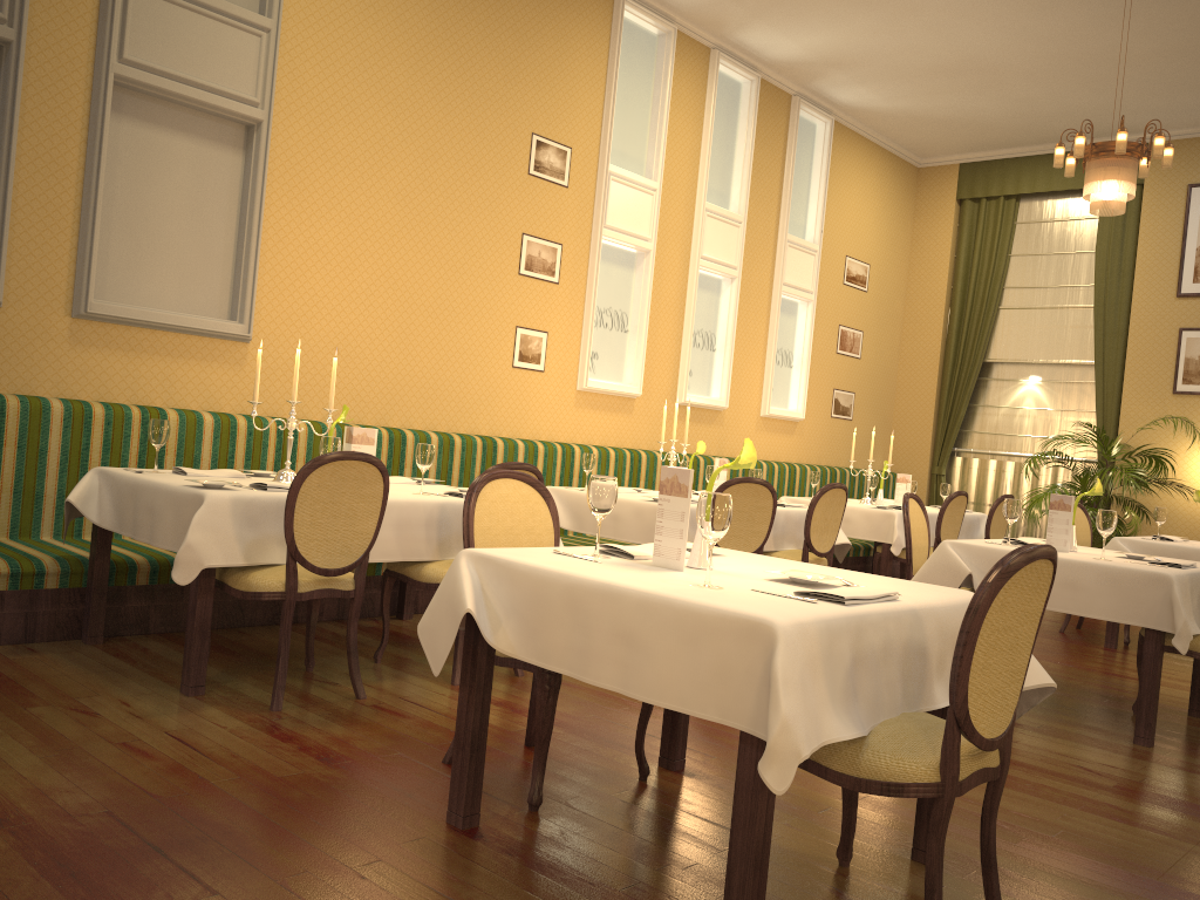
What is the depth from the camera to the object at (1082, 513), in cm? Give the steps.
Opposite edges: (1099, 480), (1086, 545)
Actual size parallel to the image plane ≈ 32.7 cm
Apparent size = sqrt((1099 - 1086)^2 + (545 - 480)^2) = 66 px
Focal length ≈ 1040 px
Depth = focal length * actual size / apparent size = 1040 * 32.7 / 66 = 515.3 cm
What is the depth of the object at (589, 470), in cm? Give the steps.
Opposite edges: (588, 449), (588, 491)
Actual size parallel to the image plane ≈ 25.9 cm
Apparent size = 491 - 449 = 42 px
Depth = focal length * actual size / apparent size = 1040 * 25.9 / 42 = 641.3 cm
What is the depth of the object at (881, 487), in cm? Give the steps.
Opposite edges: (886, 461), (877, 504)
Actual size parallel to the image plane ≈ 37.2 cm
Apparent size = sqrt((886 - 877)^2 + (504 - 461)^2) = 44 px
Depth = focal length * actual size / apparent size = 1040 * 37.2 / 44 = 879.3 cm
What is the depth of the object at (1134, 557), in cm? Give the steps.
Opposite edges: (1115, 553), (1156, 560)
Actual size parallel to the image plane ≈ 20.0 cm
Apparent size = sqrt((1156 - 1115)^2 + (560 - 553)^2) = 42 px
Depth = focal length * actual size / apparent size = 1040 * 20.0 / 42 = 495.2 cm
